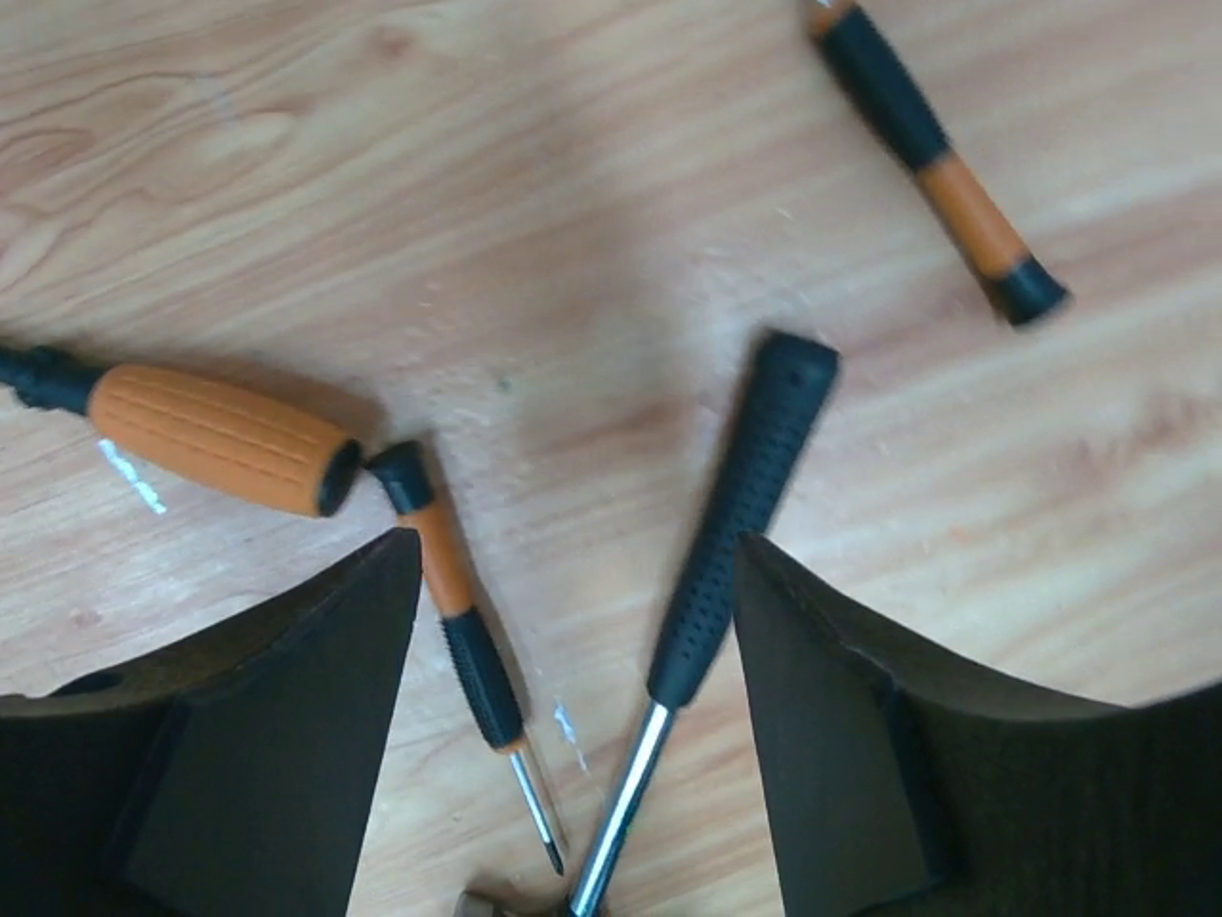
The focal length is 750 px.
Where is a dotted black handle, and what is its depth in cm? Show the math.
Pixel: (791, 381)
Edge pixels: (676, 709), (804, 339)
Size in the image = √((804 − 676)² + (709 − 339)²) = 392 px
Real size ≈ 10.7 cm
Depth = focal length × real size ÷ size in the image = 750 × 10.7 ÷ 392 = 20.5 cm
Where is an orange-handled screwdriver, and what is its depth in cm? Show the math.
Pixel: (218, 434)
Edge pixels: (160, 464), (192, 375)
Size in the image = √((192 − 160)² + (464 − 375)²) = 95 px
Real size ≈ 2.4 cm
Depth = focal length × real size ÷ size in the image = 750 × 2.4 ÷ 95 = 18.9 cm
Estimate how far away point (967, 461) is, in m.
0.21
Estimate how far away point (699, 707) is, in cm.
22.4
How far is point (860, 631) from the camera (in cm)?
9.4
